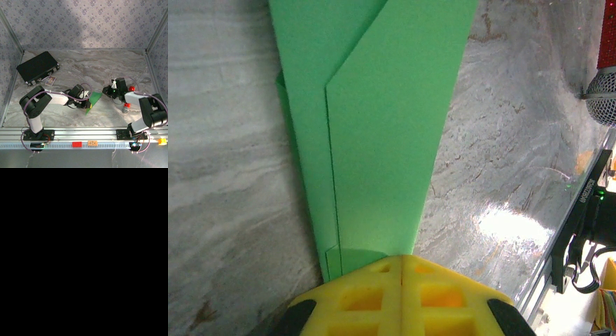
Query: Before approaching the paper near <378, 140>, how far must I move horizontally and vertically to be lined up?
A: left 0.6 cm and up 4.7 cm
B: left 0.6 cm and down 4.7 cm
Result: A
